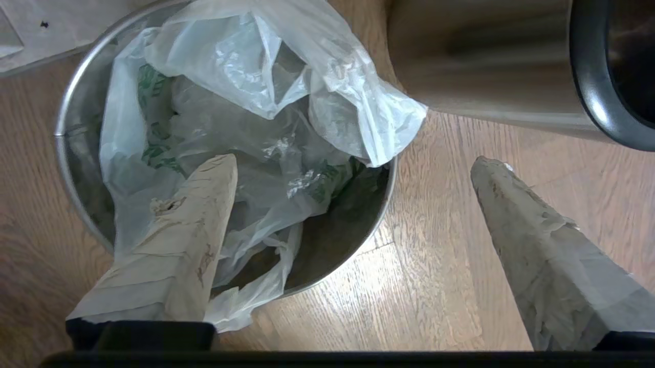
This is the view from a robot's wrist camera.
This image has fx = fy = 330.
<question>Measure the spot at <135, 115> to the spot at <429, 278>, straight line. In centimetres, please.</question>
<answer>57.2 centimeters</answer>
<question>Which is further off, the spot at <48, 162> or the spot at <135, 115>?</question>
<answer>The spot at <48, 162></answer>
<question>Pick the nearer of the spot at <461, 189> and the spot at <598, 27>.</question>
<answer>The spot at <598, 27></answer>
<question>Less than 40 centimeters from the camera: is that where the spot at <429, 278> is?</question>
<answer>Nope</answer>
<question>What's the length of the vector from the spot at <598, 27> to the spot at <636, 164> in centimetres?</question>
<answer>60.1 centimeters</answer>
<question>Going by depth from the camera, is the spot at <636, 164> the nearer one relative to the spot at <267, 180>?</question>
<answer>Nope</answer>
<question>Estimate how far the spot at <461, 189> lies from the spot at <267, 180> in the physical scene. In centimetres, please.</question>
<answer>43.9 centimeters</answer>
